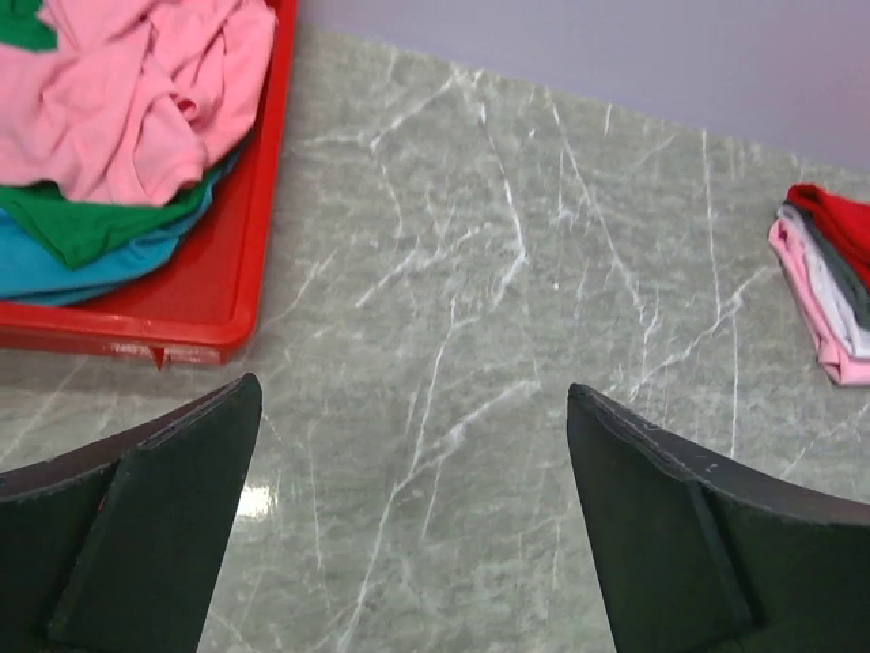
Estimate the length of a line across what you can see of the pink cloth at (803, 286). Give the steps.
Actual size ≈ 20.6 cm
Opposite edges: (772, 228), (856, 384)
Apparent size = √((856 - 772)² + (384 - 228)²) = 177 px
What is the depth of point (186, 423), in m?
0.106
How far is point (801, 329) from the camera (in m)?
0.599
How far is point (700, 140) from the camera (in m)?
0.704
